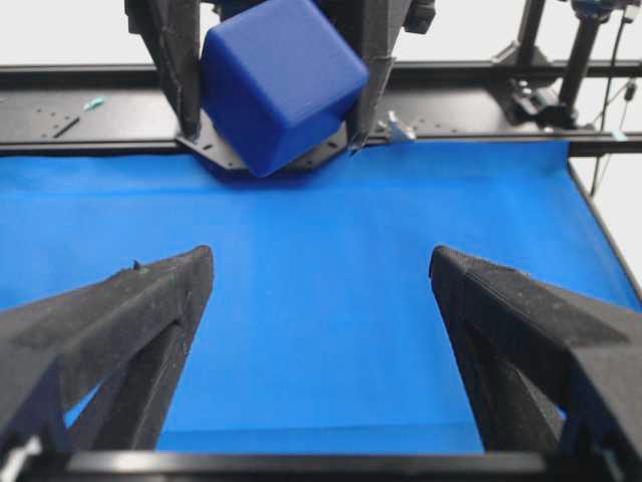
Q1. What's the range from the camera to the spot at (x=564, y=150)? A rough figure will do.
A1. 67 cm, roughly.

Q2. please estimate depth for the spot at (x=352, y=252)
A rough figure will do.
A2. The camera is 57 cm from the spot at (x=352, y=252).

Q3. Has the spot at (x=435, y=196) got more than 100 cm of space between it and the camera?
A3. No.

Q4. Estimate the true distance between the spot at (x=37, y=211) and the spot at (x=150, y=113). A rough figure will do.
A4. I get 19 cm.

